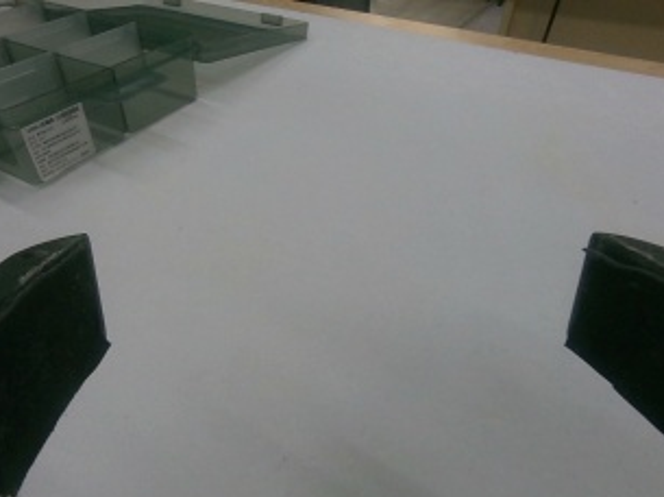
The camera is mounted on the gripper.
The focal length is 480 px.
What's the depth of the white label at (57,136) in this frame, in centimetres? I'd say 23.3 cm.
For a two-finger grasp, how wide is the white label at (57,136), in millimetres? 32 mm wide.
